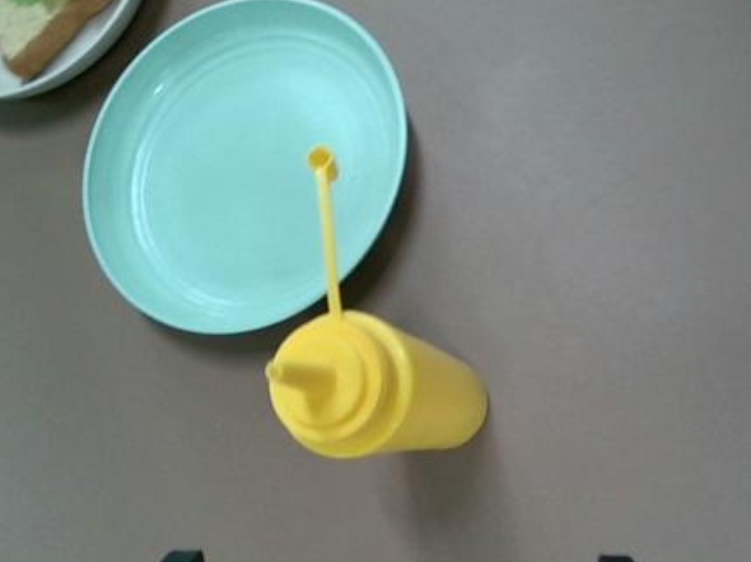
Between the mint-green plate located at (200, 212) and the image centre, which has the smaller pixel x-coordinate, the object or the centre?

the object

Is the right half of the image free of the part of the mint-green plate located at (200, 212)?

yes

